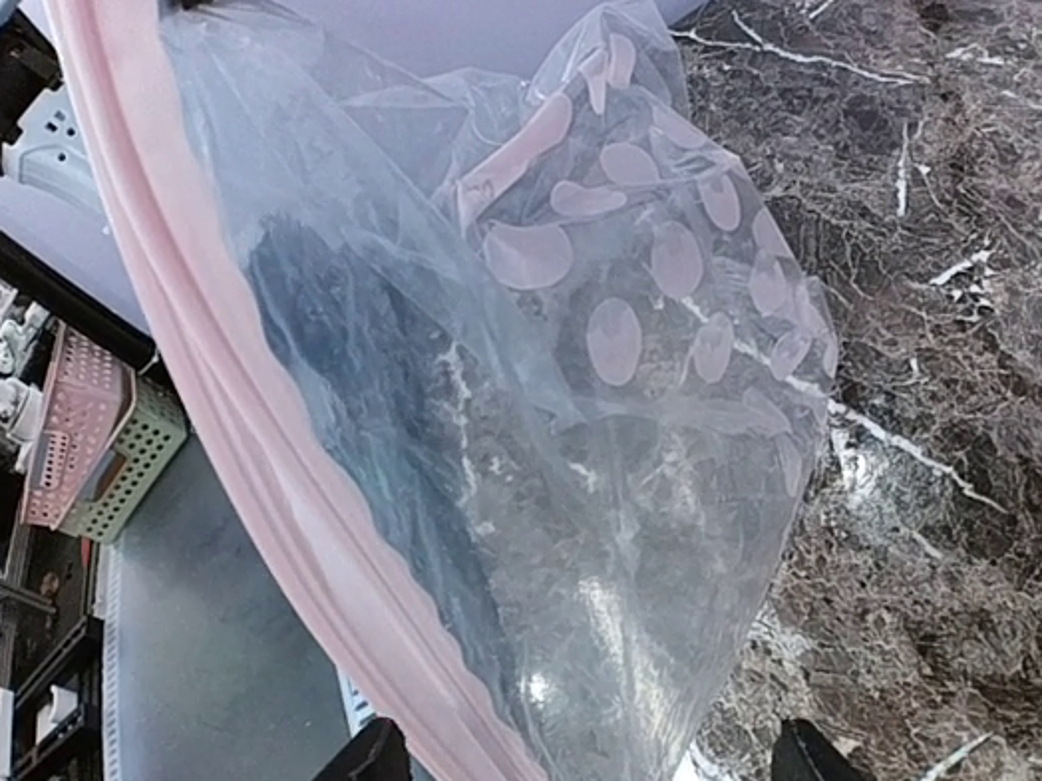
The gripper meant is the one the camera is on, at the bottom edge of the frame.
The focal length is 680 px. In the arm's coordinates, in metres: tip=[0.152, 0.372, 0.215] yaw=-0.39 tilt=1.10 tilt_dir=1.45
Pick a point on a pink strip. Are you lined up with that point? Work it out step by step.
Pink strip: at (348, 583)
Where the gripper would land, going straight down: (825, 773)
Gap right in the image ≈ -0.018 m
Gap up in the image ≈ 0.021 m
Image right, in the arm's axes = (cos(yaw), sin(yaw)) = (cos(-0.39), sin(-0.39)) = (0.925, -0.380)
Image up, in the arm's axes = (-sin(yaw), cos(yaw)) = (0.380, 0.925)
Move = gap right * image right + gap up * image up = -0.018 * (0.925, -0.380) + 0.021 * (0.380, 0.925) = (-0.009, 0.026) m
Goal = tip + move = (0.152, 0.372) + (-0.009, 0.026) = (0.143, 0.398) m
Distance to move = sqrt((-0.009)^2 + 0.026^2) = 0.028 m
Lined up (within 0.02 m)? 0.028 >= 0.02, so no
